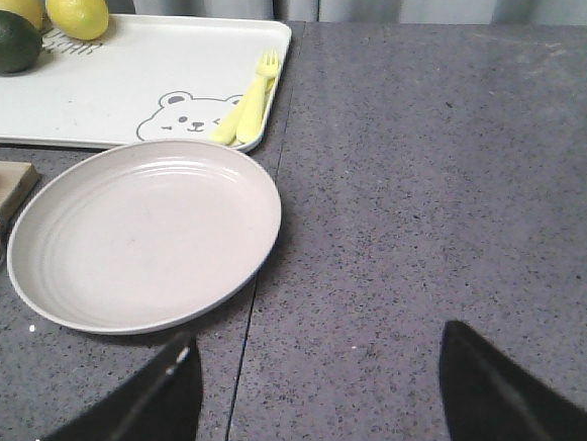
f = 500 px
Relative to the gripper, the yellow fork at pixel (x=249, y=97) is on the left.
Measured along the approach axis, the fingertips are short of the yellow fork at pixel (x=249, y=97) by 17.2 inches.
